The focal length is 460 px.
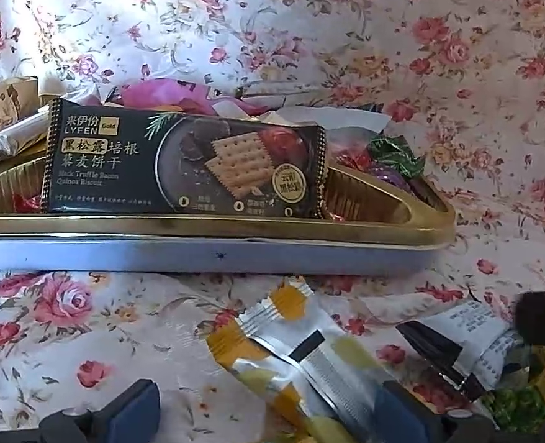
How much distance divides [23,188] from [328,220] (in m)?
0.15

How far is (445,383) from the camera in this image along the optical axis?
0.580ft

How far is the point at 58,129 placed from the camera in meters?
0.20

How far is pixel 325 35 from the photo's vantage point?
348 millimetres

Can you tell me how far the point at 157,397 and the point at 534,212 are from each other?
1.170ft

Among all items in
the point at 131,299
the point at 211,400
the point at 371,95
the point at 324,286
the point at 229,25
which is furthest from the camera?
the point at 371,95

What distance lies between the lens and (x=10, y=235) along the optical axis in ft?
0.61

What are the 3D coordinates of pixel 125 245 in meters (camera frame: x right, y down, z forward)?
(-0.065, 0.010, 0.197)

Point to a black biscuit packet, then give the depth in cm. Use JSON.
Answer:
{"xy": [183, 161], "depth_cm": 20.9}

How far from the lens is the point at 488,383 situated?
154 millimetres

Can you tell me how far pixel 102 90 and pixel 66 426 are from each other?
0.26m

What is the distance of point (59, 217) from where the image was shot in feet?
0.63

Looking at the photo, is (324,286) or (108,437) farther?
(324,286)

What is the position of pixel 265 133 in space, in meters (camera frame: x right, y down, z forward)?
(-0.003, -0.042, 0.222)

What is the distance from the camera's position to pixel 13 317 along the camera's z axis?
0.573 ft

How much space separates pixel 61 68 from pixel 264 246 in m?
0.25

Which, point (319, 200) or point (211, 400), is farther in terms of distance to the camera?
point (319, 200)

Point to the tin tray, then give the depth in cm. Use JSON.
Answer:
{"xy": [166, 255], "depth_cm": 20.4}

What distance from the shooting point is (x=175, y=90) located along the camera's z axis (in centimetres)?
29.3
